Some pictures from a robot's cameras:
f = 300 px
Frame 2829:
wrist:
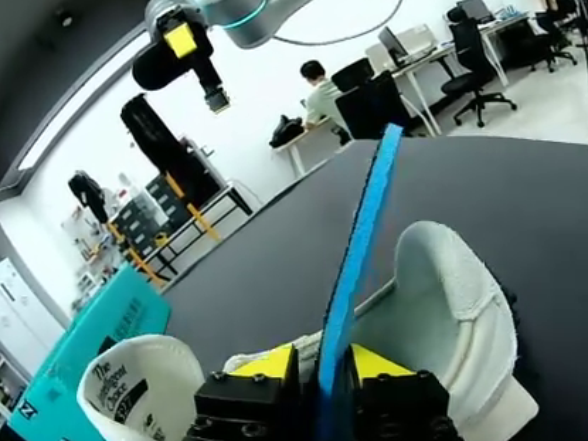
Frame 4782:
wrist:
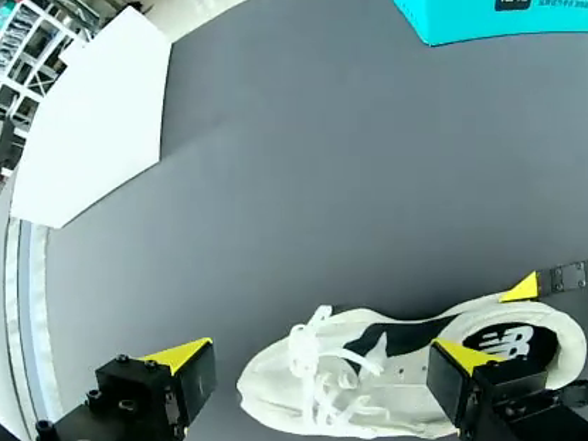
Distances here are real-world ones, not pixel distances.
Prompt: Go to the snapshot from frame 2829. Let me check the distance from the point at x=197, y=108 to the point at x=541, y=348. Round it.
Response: 319 cm

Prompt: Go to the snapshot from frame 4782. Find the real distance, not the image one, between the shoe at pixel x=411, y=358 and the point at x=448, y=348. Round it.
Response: 9 cm

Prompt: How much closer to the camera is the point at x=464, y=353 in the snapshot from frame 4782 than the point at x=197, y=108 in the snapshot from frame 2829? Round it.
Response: 275 cm

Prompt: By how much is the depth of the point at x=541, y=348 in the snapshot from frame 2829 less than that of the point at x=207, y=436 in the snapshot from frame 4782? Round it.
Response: 18 cm

